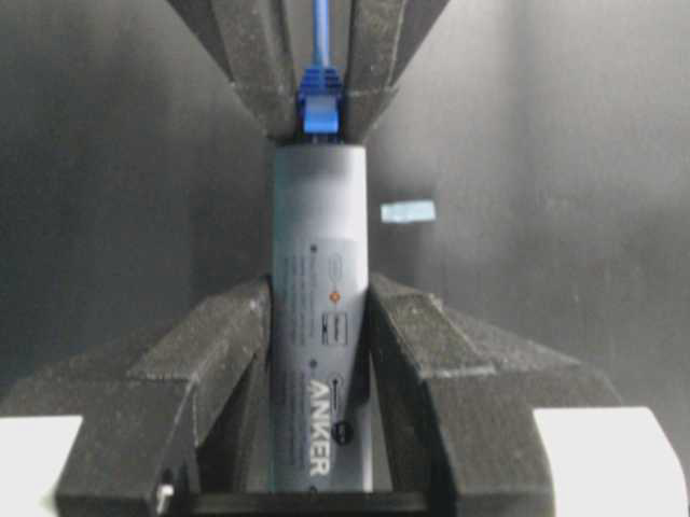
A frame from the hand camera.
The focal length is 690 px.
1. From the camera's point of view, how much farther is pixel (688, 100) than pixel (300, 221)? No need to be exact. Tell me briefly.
Approximately 7 cm.
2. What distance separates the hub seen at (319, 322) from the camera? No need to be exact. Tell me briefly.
The hub seen at (319, 322) sits about 14 cm away.
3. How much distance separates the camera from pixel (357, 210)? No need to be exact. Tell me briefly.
Its depth is about 15 cm.
